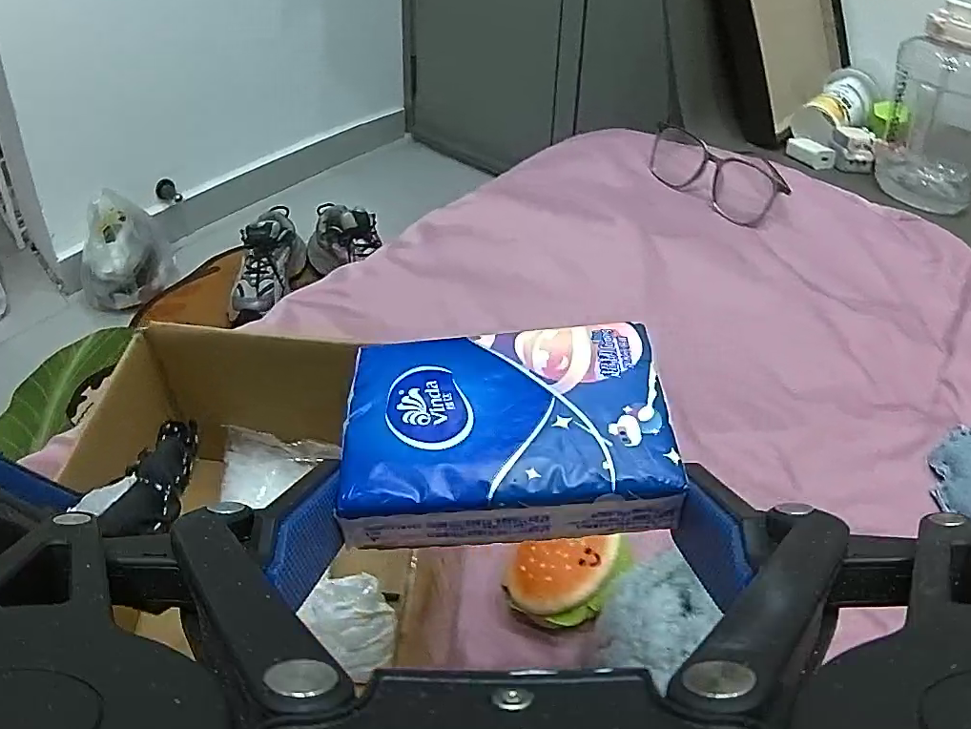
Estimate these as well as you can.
Prompt: If the camera's far clipping plane were pulled steadily inward, which of the blue Vinda tissue pack or the burger plush would get clipped first?
Response: the burger plush

Prompt: Calling sorted(objects, key=lambda o: o.y) on pixel coordinates with y pointing down, which is last, the burger plush or the blue Vinda tissue pack?
Response: the burger plush

Prompt: Comparing closeness to the camera, which of these claims is a mistake: the burger plush is nearer or the blue Vinda tissue pack is nearer?
Response: the burger plush is nearer

